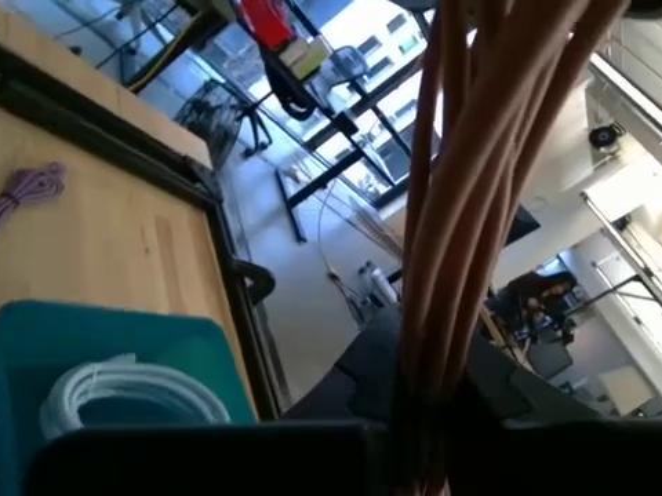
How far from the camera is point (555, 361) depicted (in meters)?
3.53

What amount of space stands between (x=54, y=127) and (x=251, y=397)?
351 mm

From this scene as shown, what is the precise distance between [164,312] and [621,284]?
4256 mm

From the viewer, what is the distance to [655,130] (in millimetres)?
3587

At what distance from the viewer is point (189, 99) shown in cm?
268.8

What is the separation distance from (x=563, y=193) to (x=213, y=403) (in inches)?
174.55

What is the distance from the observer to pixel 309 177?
160.78 inches

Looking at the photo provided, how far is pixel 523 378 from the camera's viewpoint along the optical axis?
67 millimetres

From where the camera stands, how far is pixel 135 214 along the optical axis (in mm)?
525

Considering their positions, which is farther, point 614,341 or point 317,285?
point 614,341

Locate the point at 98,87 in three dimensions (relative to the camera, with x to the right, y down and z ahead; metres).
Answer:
(-0.295, -0.205, 0.601)

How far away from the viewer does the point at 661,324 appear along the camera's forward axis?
141.94 inches

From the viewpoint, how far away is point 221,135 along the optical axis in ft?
8.80

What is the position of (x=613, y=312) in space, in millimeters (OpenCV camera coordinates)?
(2527, 576, 3757)

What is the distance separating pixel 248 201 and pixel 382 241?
6.935 feet

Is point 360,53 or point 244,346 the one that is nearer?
point 244,346

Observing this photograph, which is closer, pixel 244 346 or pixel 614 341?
pixel 244 346

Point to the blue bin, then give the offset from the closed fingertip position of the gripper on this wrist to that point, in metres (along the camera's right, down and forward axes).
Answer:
(90, 354), offset (-0.196, 0.060, 0.237)

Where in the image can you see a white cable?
(133, 393)
